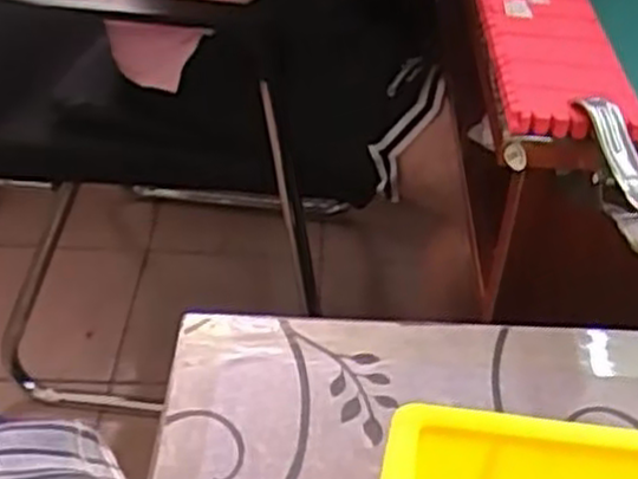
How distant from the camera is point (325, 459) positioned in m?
0.425

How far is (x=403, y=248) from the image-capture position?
1.665 metres

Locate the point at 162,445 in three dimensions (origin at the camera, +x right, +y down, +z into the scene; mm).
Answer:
(-74, 98, 432)

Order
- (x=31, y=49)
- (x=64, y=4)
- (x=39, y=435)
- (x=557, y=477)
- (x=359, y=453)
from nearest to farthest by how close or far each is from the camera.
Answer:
(x=39, y=435) < (x=557, y=477) < (x=359, y=453) < (x=64, y=4) < (x=31, y=49)

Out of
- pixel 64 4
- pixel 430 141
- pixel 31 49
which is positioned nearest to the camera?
pixel 430 141

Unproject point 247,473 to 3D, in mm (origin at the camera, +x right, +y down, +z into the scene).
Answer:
(-33, 109, 419)

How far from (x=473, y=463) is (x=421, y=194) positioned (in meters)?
0.588

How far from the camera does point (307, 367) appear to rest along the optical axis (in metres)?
0.467

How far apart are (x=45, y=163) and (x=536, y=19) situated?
78.6 centimetres

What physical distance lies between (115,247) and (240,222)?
0.246 meters

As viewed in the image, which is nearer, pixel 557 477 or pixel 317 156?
pixel 557 477

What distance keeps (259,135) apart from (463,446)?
756mm

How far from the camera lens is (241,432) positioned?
44.1cm

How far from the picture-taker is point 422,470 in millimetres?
356

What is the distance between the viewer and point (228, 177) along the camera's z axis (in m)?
1.154

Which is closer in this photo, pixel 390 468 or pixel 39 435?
pixel 39 435

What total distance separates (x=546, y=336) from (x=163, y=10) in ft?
1.962

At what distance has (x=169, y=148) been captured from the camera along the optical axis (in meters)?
1.110

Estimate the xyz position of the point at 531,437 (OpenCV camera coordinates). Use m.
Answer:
(0.084, 0.078, 0.349)

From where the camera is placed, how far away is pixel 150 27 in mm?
964

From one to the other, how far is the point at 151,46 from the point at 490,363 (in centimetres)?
66.0

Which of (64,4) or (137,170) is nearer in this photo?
(64,4)

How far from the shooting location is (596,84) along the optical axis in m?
0.531
